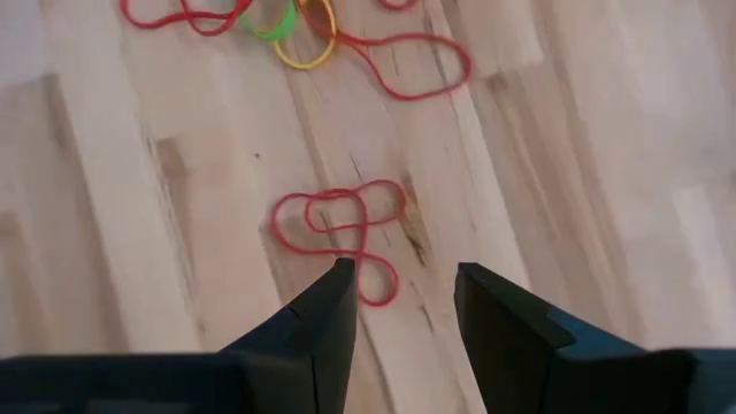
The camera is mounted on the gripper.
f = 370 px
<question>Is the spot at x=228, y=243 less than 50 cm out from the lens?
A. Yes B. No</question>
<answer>A. Yes</answer>
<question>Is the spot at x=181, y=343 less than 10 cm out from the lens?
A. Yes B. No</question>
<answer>B. No</answer>
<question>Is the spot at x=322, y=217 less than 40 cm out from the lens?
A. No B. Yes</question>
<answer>B. Yes</answer>
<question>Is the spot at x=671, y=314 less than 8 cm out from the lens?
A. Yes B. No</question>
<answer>B. No</answer>
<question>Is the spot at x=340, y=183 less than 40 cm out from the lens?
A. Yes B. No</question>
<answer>A. Yes</answer>
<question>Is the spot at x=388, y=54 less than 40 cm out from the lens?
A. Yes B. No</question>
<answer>A. Yes</answer>
